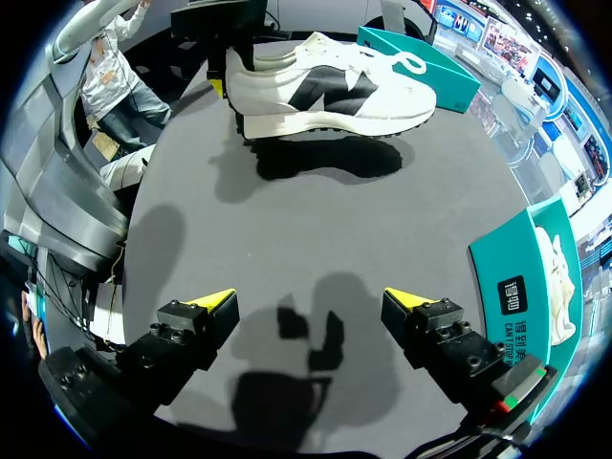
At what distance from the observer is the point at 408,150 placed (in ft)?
1.176

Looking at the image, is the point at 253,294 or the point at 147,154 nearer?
the point at 253,294

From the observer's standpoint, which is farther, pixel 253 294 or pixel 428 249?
pixel 428 249

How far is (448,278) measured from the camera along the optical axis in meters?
0.251

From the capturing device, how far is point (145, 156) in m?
0.630

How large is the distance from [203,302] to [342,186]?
0.268 metres

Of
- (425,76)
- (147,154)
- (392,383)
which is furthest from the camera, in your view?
(147,154)

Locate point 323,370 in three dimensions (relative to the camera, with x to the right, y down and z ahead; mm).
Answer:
(17, 187, 201)

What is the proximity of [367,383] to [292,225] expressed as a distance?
24.7 cm

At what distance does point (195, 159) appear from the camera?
0.338 m

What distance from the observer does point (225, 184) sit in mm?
314

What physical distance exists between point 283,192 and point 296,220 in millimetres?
51

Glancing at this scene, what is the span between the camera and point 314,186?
1.029 feet

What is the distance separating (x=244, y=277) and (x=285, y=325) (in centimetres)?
8.2

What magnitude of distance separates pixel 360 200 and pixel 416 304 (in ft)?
0.779

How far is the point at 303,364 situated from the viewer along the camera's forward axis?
0.672 feet

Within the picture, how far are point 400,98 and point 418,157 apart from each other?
0.180 meters

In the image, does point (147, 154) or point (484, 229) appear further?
point (147, 154)

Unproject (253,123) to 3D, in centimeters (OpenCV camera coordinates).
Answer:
(-7.1, -12.2, 23.0)

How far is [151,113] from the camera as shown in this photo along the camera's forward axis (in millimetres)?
814

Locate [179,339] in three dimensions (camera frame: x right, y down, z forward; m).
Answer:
(-0.050, 0.046, 0.055)

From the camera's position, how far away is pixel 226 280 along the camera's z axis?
248 mm

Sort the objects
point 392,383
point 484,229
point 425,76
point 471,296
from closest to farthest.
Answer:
point 392,383 → point 471,296 → point 484,229 → point 425,76
